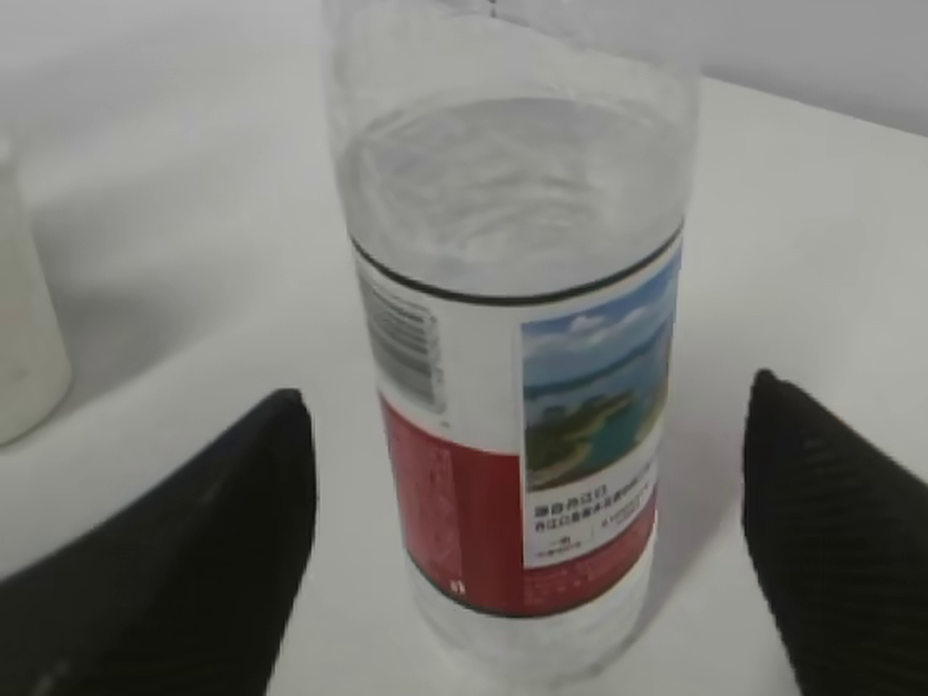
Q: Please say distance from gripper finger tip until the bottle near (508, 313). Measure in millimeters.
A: 25 millimeters
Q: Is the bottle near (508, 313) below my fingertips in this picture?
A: no
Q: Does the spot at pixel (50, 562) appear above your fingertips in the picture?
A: no
